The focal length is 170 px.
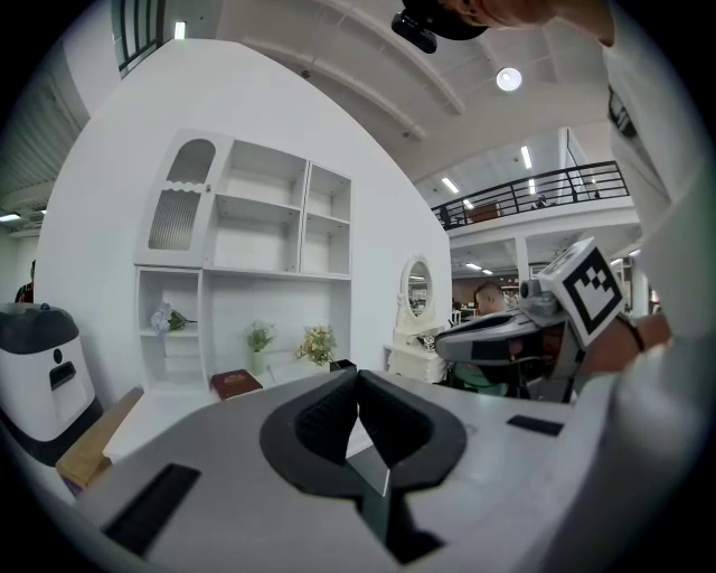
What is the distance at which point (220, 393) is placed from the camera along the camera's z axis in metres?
0.466

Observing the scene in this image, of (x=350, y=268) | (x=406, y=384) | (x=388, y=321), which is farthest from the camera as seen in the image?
(x=388, y=321)

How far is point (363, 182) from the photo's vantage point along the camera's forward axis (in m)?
1.326

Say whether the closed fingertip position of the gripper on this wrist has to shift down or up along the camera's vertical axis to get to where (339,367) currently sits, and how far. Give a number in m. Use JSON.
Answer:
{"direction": "down", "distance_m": 0.303}

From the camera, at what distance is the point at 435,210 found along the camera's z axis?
15.977 feet

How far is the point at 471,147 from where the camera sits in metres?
3.203

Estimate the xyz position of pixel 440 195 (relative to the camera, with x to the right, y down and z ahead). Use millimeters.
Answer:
(2689, -2994, 4823)

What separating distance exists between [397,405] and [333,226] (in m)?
1.004

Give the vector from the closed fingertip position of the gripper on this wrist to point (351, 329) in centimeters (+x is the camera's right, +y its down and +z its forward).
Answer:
(-4.2, 18.6, 80.9)

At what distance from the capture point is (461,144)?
338.7 centimetres

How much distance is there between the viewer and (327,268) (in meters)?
1.112

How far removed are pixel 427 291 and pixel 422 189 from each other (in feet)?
15.372

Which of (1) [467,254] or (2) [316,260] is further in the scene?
(1) [467,254]

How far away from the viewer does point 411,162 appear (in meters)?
4.596

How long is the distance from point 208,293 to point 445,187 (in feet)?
20.287

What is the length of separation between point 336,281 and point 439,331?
1297 mm

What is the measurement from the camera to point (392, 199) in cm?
156.4

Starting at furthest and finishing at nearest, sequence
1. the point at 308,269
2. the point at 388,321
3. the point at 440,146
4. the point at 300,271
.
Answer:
1. the point at 440,146
2. the point at 388,321
3. the point at 308,269
4. the point at 300,271

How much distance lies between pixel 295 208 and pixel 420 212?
163.8 centimetres

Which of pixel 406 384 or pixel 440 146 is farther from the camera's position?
pixel 440 146

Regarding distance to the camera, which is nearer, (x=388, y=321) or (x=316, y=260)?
(x=316, y=260)

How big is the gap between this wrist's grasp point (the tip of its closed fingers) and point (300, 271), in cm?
71.9

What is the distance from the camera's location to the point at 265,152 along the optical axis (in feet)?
2.239

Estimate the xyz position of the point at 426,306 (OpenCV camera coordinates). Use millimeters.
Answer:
(787, 223, 1847)

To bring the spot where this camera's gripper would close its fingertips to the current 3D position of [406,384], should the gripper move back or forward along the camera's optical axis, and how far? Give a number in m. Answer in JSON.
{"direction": "back", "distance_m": 0.028}

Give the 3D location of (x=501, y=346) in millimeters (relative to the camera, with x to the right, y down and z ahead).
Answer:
(129, 54, 120)

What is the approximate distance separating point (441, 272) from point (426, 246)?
17.70 inches
